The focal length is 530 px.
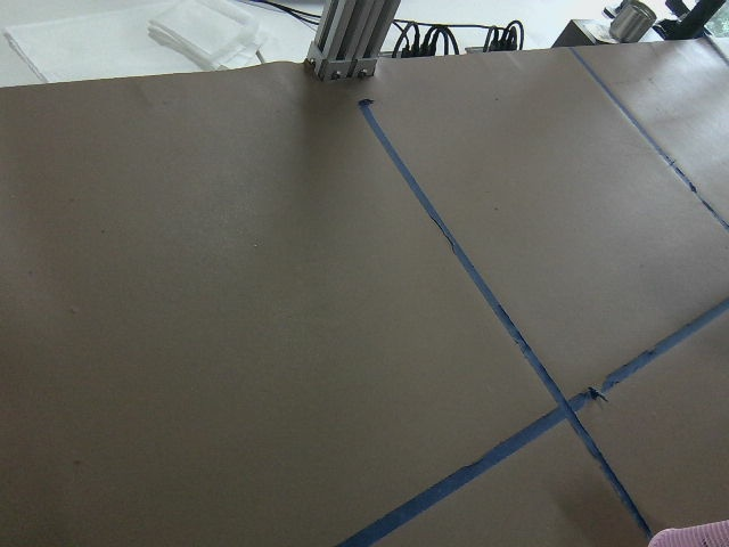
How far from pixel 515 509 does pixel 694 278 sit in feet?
1.19

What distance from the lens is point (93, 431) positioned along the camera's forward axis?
299 millimetres

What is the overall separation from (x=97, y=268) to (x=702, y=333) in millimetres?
544

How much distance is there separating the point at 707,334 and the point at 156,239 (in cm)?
52.0

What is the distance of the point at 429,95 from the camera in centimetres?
57.8

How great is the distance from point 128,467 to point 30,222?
0.580 feet

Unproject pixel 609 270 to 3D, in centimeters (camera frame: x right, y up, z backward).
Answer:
(24.4, 0.6, -52.7)

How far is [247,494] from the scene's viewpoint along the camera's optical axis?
30.9 cm

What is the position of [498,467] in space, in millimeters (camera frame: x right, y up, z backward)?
(94, -134, -372)

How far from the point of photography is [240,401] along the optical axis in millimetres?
336

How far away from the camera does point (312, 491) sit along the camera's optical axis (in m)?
0.32

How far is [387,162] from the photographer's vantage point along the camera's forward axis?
0.50 metres

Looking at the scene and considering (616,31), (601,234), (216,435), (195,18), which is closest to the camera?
(216,435)

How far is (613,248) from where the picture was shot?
0.55m

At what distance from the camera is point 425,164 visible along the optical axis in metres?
0.52

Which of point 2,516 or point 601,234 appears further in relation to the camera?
point 601,234

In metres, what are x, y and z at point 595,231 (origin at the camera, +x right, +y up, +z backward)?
(0.240, 0.047, -0.553)

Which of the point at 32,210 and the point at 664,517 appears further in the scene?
the point at 664,517

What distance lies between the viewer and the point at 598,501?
1.263 feet

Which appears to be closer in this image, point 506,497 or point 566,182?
point 506,497

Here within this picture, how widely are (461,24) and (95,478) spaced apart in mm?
861

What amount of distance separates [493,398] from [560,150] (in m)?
0.34

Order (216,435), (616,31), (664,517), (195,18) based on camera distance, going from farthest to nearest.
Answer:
(616,31), (195,18), (664,517), (216,435)
